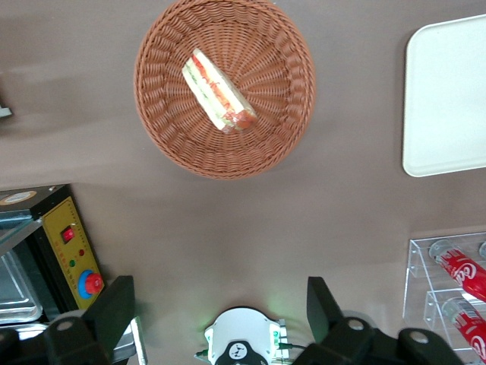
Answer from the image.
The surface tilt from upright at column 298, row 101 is 27 deg.
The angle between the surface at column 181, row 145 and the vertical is 33 deg.
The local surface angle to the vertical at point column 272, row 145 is 32 deg.
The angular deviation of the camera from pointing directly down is 22 deg.
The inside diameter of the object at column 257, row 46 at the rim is 27.5 cm.
